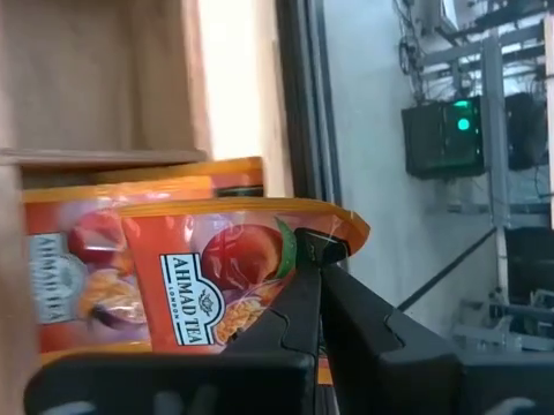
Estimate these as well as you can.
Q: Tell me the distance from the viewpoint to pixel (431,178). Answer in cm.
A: 248.8 cm.
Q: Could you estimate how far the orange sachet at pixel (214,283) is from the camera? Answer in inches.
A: 4.6 in.
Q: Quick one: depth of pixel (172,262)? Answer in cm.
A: 11.7 cm.
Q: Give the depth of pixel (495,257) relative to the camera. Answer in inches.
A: 166.3 in.
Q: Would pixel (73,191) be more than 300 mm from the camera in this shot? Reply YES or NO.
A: NO.
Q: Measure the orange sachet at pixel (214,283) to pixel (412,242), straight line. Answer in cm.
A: 259.6 cm.
